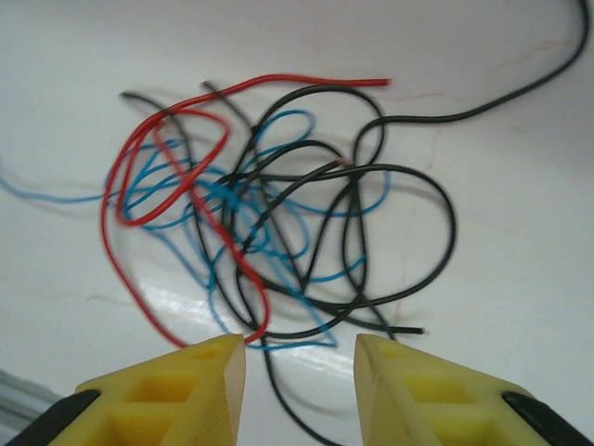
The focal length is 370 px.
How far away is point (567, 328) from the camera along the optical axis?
176 millimetres

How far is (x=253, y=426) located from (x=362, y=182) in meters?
0.146

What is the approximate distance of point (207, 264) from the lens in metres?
0.195

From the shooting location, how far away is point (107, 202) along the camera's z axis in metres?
0.201

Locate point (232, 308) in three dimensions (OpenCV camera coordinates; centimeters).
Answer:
(-3.3, 4.6, 19.4)

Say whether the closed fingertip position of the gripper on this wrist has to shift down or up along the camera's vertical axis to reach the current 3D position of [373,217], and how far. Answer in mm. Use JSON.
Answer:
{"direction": "up", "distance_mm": 36}

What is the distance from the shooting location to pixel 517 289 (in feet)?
0.585

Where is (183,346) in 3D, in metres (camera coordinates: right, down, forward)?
(-0.062, 0.068, 0.202)

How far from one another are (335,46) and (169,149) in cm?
10.1

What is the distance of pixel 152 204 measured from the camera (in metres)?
0.199

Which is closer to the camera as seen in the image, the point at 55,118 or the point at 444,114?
the point at 444,114

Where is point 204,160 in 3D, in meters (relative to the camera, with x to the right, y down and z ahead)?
(-0.045, -0.031, 0.183)

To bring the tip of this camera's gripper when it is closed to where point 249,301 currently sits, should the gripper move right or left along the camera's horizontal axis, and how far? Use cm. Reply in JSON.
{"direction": "left", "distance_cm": 2.6}

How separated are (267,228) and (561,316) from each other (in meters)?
0.152

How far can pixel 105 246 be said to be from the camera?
0.204m

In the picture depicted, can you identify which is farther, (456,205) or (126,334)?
(126,334)

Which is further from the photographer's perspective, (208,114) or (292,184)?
(208,114)

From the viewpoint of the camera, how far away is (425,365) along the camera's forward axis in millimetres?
73

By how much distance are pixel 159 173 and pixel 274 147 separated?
65 mm

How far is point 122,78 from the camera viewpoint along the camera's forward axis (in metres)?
0.198

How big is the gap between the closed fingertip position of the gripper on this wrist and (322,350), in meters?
0.105

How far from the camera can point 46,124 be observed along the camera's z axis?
0.205 meters

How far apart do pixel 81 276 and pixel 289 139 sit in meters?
0.142

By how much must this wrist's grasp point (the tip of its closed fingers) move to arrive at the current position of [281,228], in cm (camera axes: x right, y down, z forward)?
(-0.8, -3.1, 9.8)
